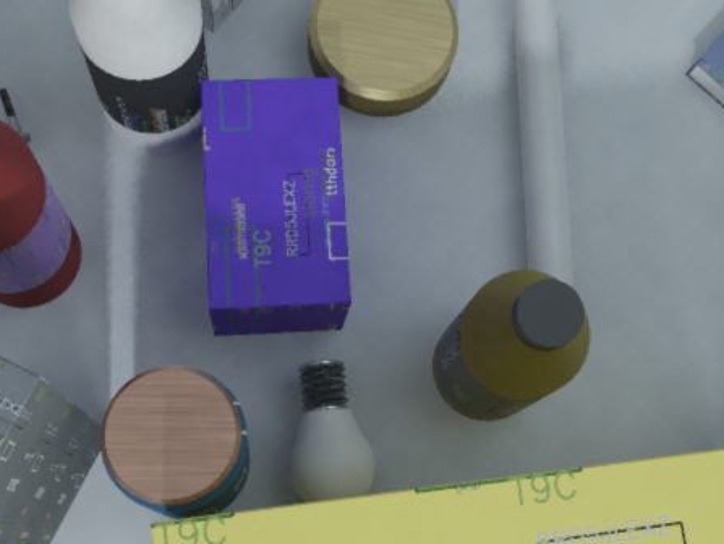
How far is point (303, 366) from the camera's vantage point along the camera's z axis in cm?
63.4

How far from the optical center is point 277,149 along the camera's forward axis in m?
0.613

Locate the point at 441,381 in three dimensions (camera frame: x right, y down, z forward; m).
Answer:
(0.043, 0.059, 0.648)

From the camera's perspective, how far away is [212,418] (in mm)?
502

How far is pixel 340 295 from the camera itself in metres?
0.598

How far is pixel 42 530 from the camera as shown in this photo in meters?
0.593

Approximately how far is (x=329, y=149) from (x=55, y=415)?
0.201 m

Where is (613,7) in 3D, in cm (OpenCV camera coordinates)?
(15.3, -16.2, 73.1)

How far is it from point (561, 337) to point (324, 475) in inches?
6.17

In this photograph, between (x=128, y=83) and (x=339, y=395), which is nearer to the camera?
(x=128, y=83)

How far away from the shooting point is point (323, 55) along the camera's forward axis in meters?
0.671

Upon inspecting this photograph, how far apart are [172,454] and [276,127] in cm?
19.3

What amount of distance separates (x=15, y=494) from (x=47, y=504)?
8.0cm

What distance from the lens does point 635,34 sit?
2.387 feet

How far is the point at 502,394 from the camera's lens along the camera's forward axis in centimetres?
56.9
